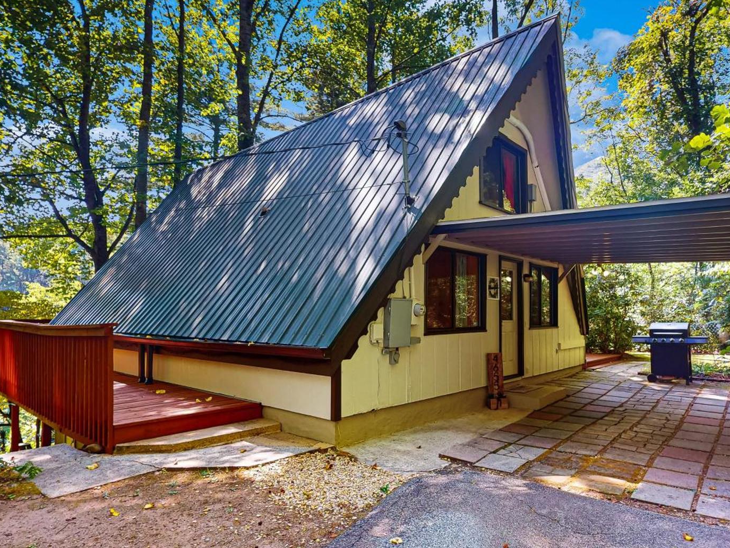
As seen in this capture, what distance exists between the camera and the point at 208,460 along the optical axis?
397 cm

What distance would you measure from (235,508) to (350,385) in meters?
1.91

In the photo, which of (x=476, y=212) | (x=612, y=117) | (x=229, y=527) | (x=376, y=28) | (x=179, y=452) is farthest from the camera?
(x=612, y=117)

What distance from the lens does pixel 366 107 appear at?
8318 mm

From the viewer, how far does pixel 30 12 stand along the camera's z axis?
8.62m

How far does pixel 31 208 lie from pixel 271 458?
12.1 metres

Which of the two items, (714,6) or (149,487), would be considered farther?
(714,6)

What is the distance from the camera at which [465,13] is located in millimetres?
16960

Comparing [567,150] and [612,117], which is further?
[612,117]

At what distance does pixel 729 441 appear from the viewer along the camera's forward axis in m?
5.24

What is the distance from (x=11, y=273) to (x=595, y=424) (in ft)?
291

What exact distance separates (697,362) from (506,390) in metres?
8.81

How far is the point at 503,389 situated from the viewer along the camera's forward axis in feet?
22.8

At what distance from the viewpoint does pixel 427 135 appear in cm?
626

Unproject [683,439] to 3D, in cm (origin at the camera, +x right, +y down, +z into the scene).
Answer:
(374, 199, 529)

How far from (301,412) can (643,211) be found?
404 centimetres

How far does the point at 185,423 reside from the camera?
4.61 m

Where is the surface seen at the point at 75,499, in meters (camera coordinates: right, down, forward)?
(-2.27, 1.77, 3.06)

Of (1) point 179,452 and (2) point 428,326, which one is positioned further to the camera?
(2) point 428,326

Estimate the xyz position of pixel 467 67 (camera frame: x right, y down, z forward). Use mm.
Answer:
(1656, -3402, 7475)

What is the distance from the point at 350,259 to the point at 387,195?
3.68 ft

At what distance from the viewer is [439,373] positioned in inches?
234

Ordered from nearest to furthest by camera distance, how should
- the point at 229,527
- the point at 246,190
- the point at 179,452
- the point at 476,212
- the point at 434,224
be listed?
the point at 229,527, the point at 179,452, the point at 434,224, the point at 476,212, the point at 246,190
